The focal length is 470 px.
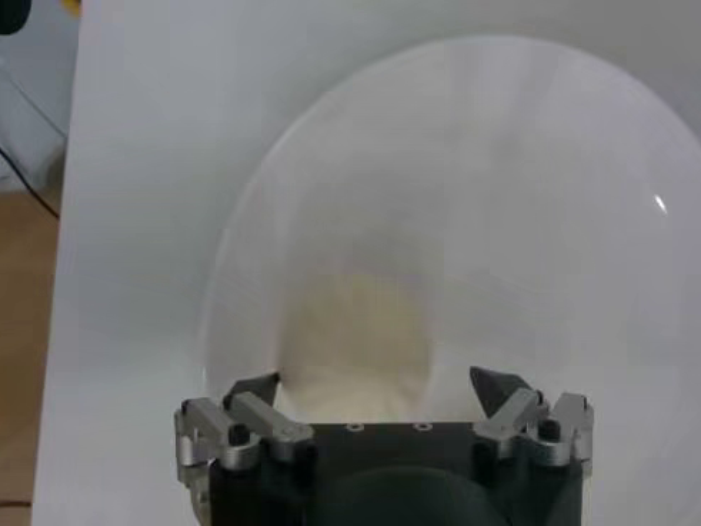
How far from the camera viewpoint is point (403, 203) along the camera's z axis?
25.2cm

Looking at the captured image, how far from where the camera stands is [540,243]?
26.7 cm

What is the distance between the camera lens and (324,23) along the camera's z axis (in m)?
0.250

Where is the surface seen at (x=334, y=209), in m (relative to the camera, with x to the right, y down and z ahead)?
(-0.008, -0.027, 0.242)

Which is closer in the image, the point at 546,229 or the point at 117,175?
the point at 117,175

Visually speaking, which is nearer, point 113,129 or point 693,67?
point 113,129

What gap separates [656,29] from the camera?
0.284 meters

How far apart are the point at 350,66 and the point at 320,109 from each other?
0.148 feet

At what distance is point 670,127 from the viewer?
0.843ft

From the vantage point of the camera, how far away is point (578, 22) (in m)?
0.275

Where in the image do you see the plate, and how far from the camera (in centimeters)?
(583, 200), 26.8 centimeters

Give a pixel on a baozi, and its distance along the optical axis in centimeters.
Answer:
(356, 336), 24.9 centimeters

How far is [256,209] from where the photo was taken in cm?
22.5

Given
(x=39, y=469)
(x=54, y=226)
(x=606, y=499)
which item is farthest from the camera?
(x=54, y=226)

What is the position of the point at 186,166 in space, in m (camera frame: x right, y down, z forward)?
(-0.083, -0.049, 0.239)

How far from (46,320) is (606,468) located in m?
1.044

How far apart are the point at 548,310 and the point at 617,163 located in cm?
9.2

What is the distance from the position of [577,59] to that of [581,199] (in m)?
0.075

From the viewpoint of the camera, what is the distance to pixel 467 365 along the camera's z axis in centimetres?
26.4
